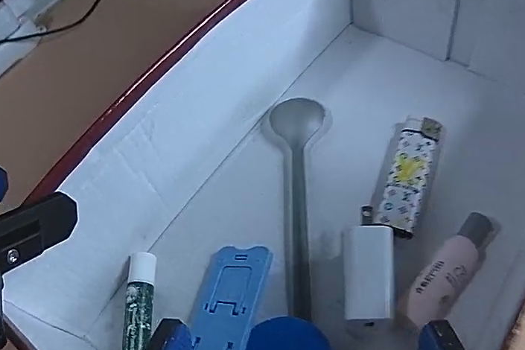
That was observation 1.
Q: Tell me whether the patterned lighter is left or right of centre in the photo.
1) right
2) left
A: 1
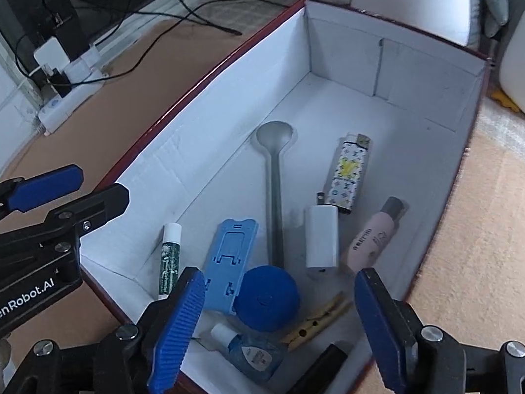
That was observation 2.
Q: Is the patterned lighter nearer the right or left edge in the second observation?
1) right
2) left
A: 1
